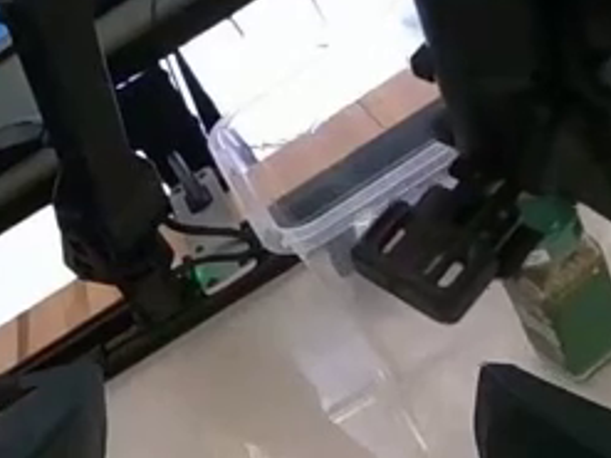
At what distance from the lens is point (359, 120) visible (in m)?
0.697

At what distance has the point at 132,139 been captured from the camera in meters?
0.902

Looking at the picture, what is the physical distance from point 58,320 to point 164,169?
0.208 metres

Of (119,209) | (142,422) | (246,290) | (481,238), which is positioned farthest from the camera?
(246,290)

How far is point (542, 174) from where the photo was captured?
0.331 metres

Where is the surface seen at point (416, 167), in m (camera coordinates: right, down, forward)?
(0.057, -0.032, 0.429)

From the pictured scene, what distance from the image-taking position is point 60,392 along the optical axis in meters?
0.093

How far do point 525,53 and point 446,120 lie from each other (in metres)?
0.076

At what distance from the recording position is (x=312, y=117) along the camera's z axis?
665mm

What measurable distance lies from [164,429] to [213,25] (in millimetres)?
479

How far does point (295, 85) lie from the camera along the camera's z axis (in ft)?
2.107

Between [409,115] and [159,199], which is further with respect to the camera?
[409,115]

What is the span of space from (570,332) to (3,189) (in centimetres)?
71.5

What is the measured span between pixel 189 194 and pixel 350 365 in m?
0.299

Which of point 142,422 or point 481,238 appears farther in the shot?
point 142,422

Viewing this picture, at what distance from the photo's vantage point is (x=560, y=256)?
412 mm

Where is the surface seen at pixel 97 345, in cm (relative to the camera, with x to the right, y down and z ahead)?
(-18.6, 10.4, 70.2)

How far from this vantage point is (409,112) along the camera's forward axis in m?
0.710

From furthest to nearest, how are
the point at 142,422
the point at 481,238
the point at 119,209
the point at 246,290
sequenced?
the point at 246,290 → the point at 142,422 → the point at 119,209 → the point at 481,238

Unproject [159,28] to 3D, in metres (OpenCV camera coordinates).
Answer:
(-0.160, -0.217, 0.873)

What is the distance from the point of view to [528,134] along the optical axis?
0.317 meters

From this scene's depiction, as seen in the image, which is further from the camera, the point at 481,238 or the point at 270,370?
the point at 270,370

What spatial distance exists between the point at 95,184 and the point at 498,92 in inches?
12.33
